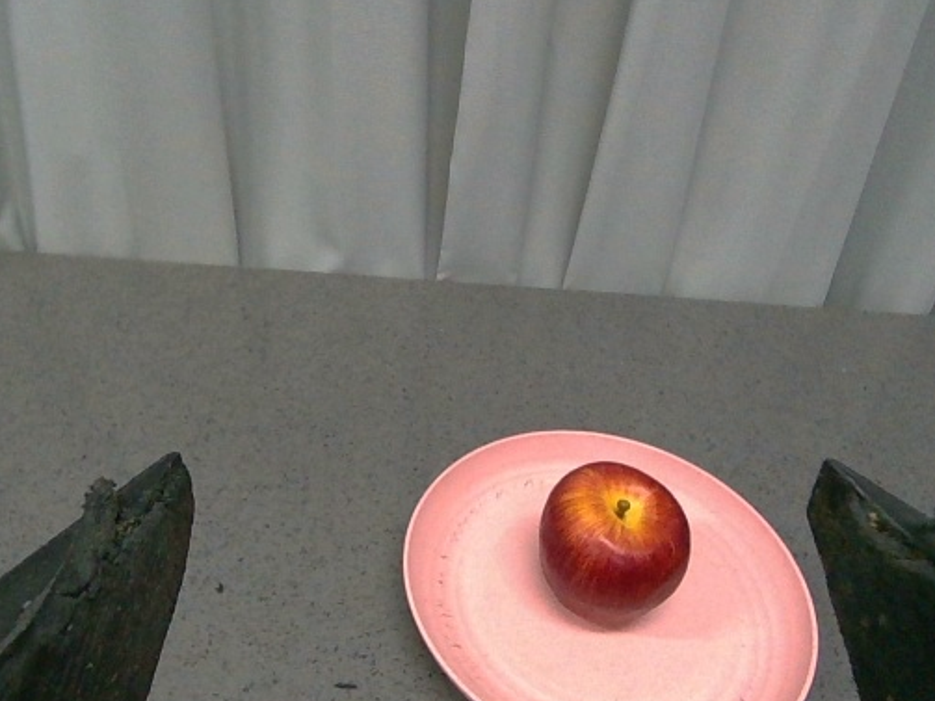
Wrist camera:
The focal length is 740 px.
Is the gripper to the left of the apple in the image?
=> yes
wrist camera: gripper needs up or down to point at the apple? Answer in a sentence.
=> Camera frame says down.
